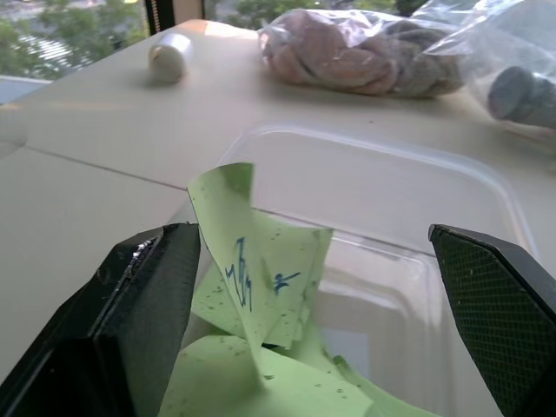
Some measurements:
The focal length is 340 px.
Can you tell if the spot at pixel (385, 400) is closer to the camera than the spot at pixel (453, 283)?
Answer:
No.
Can you tell if the spot at pixel (548, 49) is closer to the camera than the spot at pixel (171, 82)?
Answer:
Yes.
Can you tell if the spot at pixel (407, 361) is closer to the camera than the spot at pixel (186, 12)?
Answer:
Yes.
Q: distance between the spot at pixel (453, 283) and the spot at pixel (385, 400)? Tell me briefly.
Answer:
The distance is about 0.066 m.
